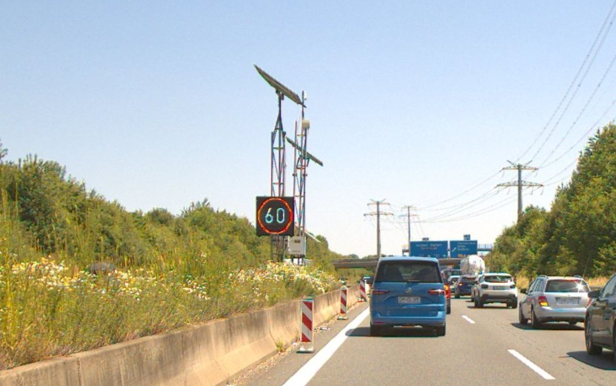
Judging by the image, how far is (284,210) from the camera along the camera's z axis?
3191cm

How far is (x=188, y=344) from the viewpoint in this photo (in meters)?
12.9

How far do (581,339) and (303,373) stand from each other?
10.5 metres

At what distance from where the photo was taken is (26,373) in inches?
295

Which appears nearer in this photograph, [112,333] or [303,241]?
[112,333]

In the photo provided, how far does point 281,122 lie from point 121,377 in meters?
23.2

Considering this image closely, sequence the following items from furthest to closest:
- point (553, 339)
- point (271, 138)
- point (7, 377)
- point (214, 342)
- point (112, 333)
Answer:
point (271, 138) > point (553, 339) > point (214, 342) > point (112, 333) > point (7, 377)

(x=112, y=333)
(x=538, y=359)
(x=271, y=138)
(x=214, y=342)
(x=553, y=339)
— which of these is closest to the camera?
(x=112, y=333)

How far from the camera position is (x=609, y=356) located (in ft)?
63.8

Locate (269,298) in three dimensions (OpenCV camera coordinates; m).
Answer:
(-0.79, 2.10, 22.47)

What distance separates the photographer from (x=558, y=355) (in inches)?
774

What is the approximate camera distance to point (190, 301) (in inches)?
595

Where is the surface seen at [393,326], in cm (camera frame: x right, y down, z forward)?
(212, 315, 2635)

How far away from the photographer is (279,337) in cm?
2070

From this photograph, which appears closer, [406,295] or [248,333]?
[248,333]

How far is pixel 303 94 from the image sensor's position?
37638 mm

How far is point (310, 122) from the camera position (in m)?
37.0

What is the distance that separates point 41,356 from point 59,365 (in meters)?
0.20

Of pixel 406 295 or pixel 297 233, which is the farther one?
pixel 297 233

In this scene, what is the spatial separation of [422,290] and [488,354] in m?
5.60

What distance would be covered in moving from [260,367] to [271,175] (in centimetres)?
1505

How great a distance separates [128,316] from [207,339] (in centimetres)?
361

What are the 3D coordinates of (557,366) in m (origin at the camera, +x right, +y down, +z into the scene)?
(4.15, 2.75, 17.40)
